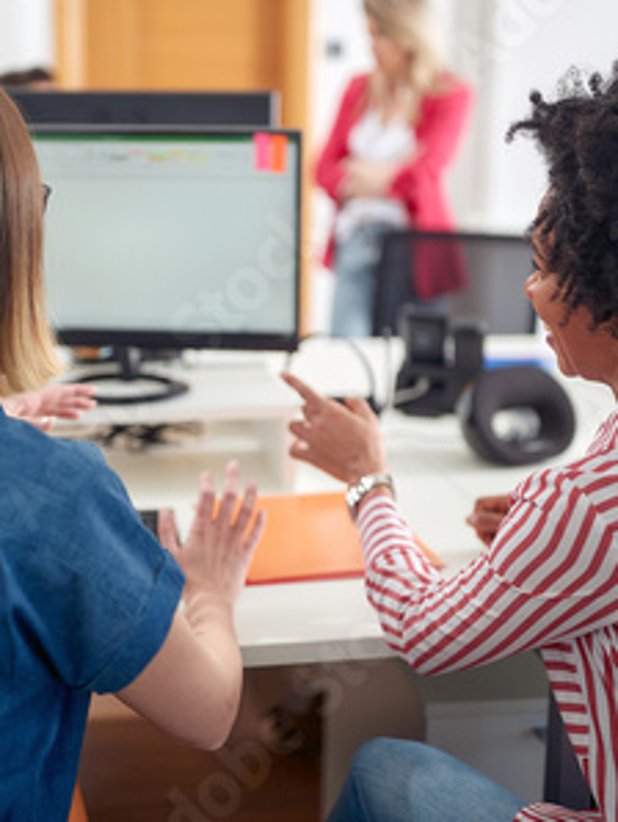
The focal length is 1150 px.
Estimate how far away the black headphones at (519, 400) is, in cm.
177.2
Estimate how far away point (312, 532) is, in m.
1.439
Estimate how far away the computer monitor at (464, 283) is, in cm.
269.9
